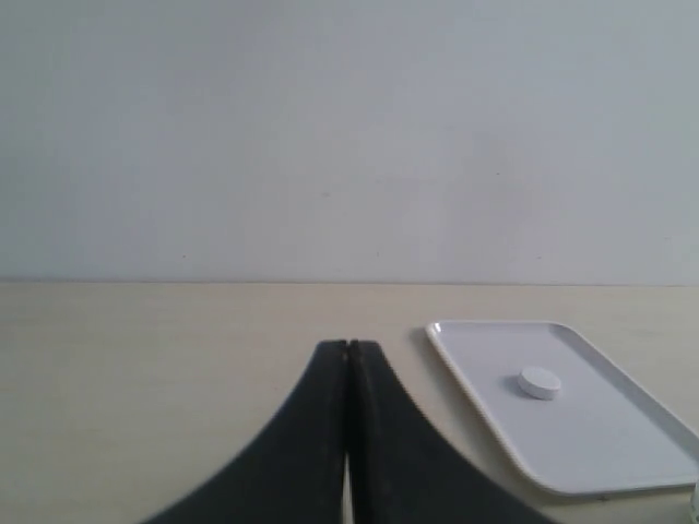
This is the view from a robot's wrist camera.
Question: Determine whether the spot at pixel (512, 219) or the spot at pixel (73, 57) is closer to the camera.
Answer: the spot at pixel (73, 57)

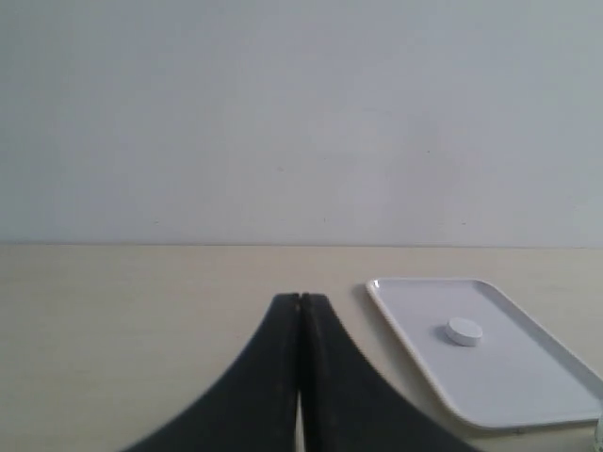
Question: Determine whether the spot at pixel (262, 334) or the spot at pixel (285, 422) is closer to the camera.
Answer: the spot at pixel (285, 422)

